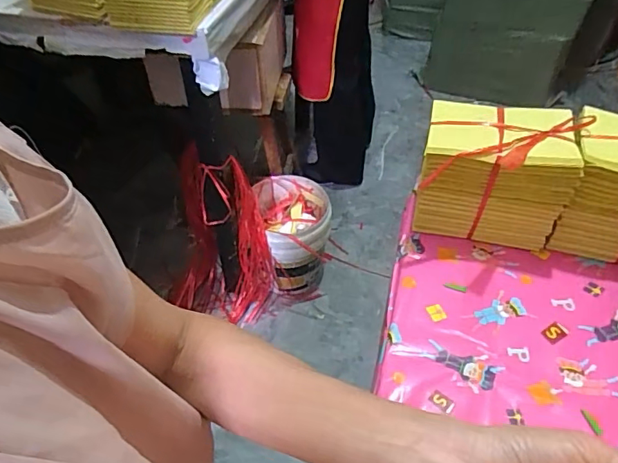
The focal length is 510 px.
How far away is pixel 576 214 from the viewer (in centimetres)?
58.9

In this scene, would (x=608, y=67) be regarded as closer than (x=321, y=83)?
No

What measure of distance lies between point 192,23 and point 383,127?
1258 millimetres

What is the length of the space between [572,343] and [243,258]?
95.9 cm

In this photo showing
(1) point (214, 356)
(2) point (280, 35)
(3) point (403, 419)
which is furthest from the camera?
(2) point (280, 35)

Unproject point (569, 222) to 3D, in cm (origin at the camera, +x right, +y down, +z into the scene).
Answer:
(30.5, -1.0, 60.1)

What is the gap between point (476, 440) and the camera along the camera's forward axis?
0.880 feet

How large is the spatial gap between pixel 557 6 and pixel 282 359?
6.027 ft

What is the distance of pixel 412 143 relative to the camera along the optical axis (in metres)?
1.970

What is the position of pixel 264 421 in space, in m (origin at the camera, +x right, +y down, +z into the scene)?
(-0.028, 0.122, 0.325)

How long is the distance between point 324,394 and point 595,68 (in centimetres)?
241.3

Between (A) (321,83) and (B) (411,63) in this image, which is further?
(B) (411,63)

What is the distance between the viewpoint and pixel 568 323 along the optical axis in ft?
1.860

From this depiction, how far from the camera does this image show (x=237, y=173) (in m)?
1.248

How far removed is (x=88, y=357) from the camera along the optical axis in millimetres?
249

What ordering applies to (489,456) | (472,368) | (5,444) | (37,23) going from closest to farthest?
(5,444), (489,456), (472,368), (37,23)

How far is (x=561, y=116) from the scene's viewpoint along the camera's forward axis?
0.599m

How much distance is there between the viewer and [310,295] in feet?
4.894

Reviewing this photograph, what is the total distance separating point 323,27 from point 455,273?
3.493ft

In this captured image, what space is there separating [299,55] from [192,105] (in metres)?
0.387

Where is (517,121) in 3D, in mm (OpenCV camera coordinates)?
(253, -133, 621)

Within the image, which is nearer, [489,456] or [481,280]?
[489,456]

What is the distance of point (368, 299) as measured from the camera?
1490mm
